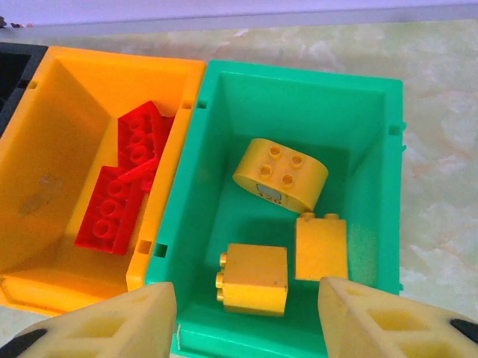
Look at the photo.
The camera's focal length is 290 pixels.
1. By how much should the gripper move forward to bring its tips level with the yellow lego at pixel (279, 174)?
11 centimetres.
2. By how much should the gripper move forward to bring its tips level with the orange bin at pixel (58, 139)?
14 centimetres.
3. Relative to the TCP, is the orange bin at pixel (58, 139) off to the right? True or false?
False.
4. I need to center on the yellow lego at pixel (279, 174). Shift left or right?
Right.
